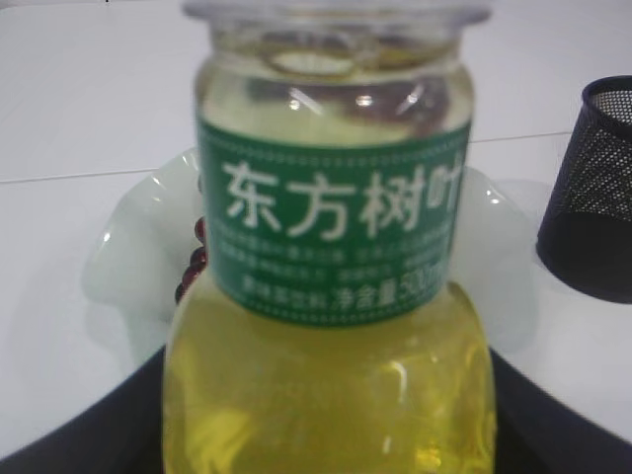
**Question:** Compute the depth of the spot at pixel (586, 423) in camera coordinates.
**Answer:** approximately 0.075 m

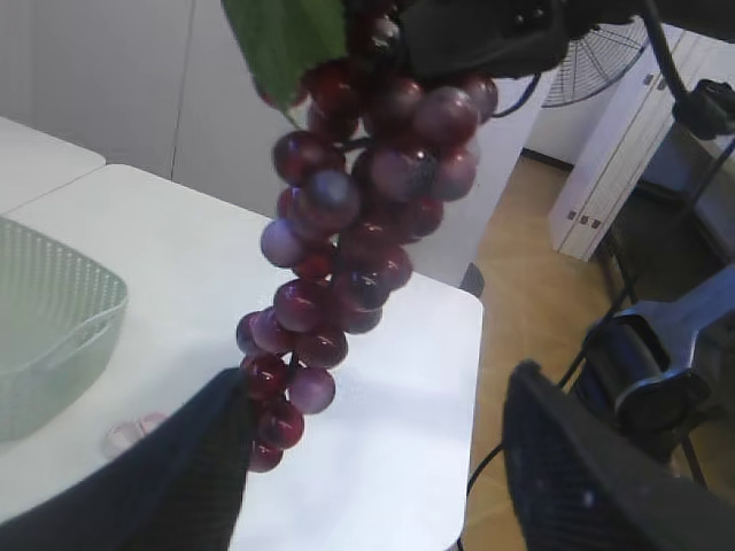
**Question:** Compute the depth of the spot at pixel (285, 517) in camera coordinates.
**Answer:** approximately 0.453 m

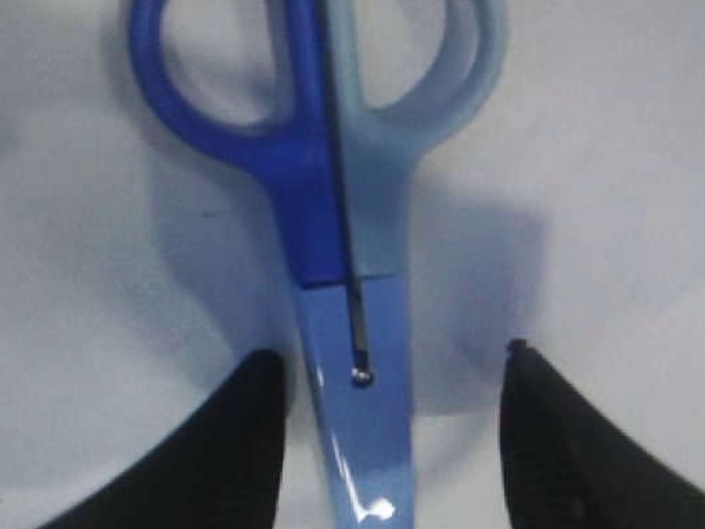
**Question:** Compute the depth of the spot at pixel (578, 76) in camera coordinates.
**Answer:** approximately 0.109 m

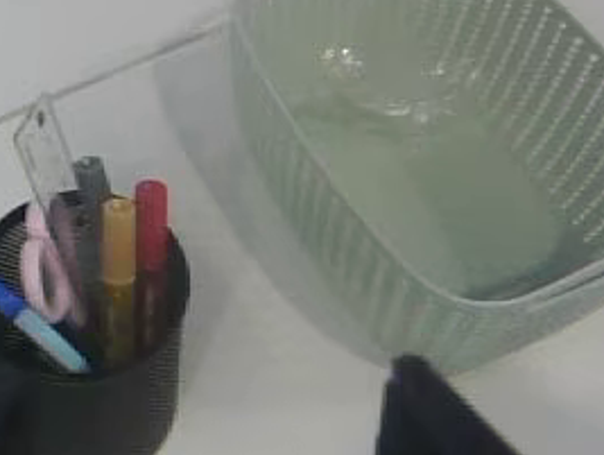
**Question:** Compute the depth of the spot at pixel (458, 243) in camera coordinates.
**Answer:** approximately 0.575 m

